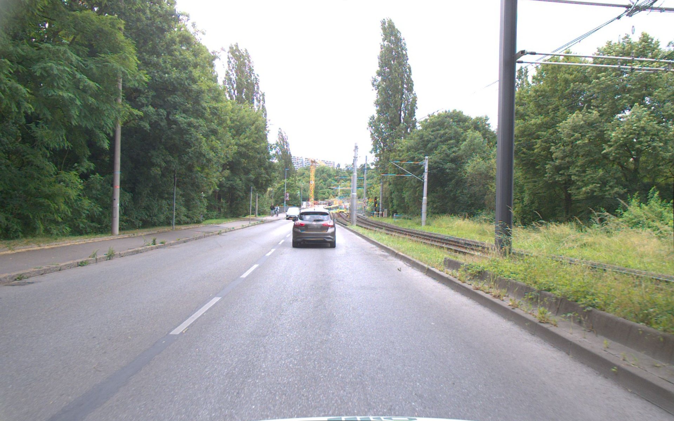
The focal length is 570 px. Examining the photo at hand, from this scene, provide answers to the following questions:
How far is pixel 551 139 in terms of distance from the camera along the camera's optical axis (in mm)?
37699

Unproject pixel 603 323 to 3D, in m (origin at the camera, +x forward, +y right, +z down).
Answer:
(6.55, 3.01, 1.29)

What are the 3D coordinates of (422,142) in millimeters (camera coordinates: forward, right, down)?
(65560, 9254, -7070)

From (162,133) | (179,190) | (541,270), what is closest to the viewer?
(541,270)

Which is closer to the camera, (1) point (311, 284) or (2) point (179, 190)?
(1) point (311, 284)

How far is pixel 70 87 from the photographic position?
50.3ft

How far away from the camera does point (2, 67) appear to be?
13268mm

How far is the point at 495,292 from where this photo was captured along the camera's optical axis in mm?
9725

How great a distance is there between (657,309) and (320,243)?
16936 mm

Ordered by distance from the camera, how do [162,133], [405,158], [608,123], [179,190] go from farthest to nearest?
[405,158], [608,123], [179,190], [162,133]

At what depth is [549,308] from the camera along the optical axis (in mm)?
7600

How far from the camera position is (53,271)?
531 inches

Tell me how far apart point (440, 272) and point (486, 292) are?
130 inches

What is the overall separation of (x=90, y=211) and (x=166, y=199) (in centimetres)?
1041

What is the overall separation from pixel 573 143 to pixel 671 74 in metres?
7.49

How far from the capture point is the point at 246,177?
188ft

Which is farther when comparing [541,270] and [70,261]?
[70,261]

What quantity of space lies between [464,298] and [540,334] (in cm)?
305

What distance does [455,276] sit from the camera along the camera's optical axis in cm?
1215

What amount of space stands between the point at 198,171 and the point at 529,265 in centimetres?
3152

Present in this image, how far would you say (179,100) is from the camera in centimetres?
2550

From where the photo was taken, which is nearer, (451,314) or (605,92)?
(451,314)

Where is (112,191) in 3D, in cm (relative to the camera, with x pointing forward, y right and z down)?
(2519, -1021, -69)
